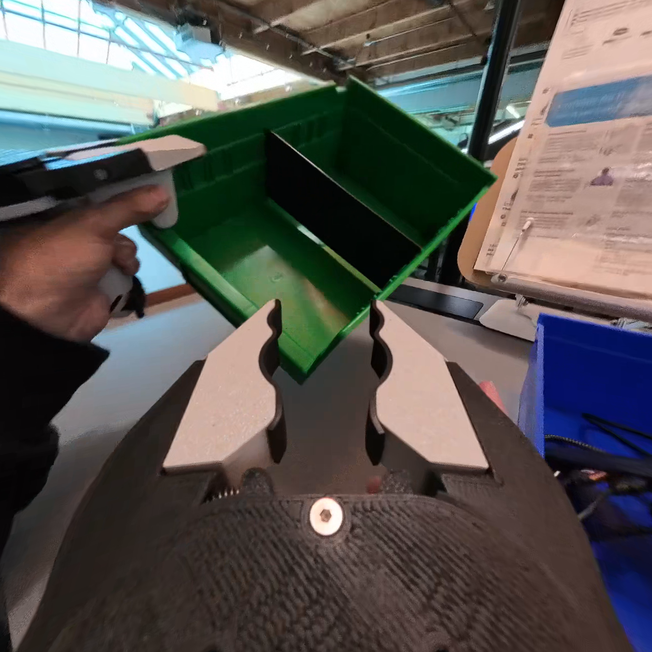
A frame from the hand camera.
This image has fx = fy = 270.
[request] Need the closer of the surface at (x=365, y=99) and the surface at (x=629, y=405) to the camera.
[reply] The surface at (x=629, y=405).
[request] Tell me how far into the scene the surface at (x=86, y=180) sits, measured from the camera. A rough figure will do.
[reply] 0.16 m.
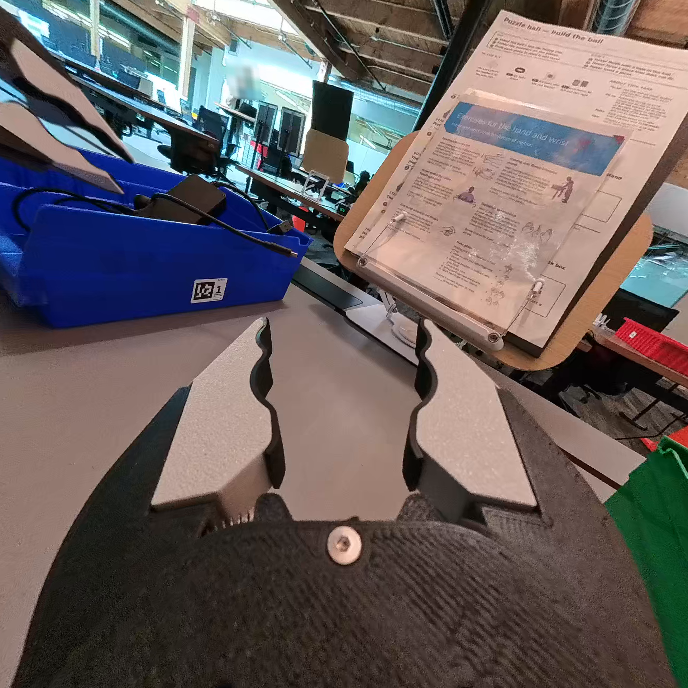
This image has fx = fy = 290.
[request] Need the closer of the surface at (x=52, y=512) and the surface at (x=235, y=471) to the camera.
[reply] The surface at (x=235, y=471).
[request] Tell me how far into the scene the surface at (x=597, y=337) sits, measured from the camera. A rough figure will do.
[reply] 1.34 m.
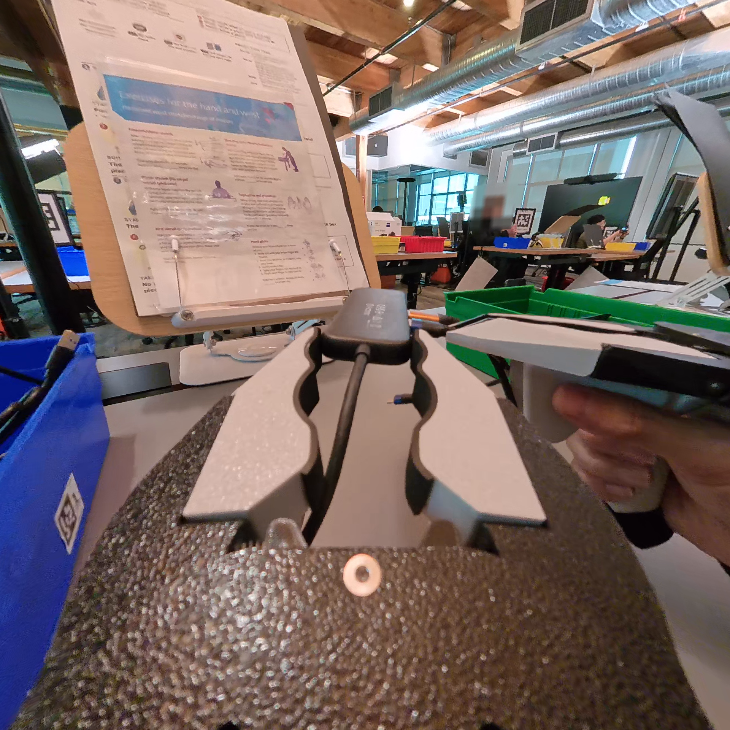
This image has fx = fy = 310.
[request] Need the closer of the surface at (x=353, y=30) and the surface at (x=600, y=433) to the camera.
[reply] The surface at (x=600, y=433).
[request] Tell me how far into the scene the surface at (x=600, y=506) sits, measured from the camera. A rough figure will do.
[reply] 0.06 m.
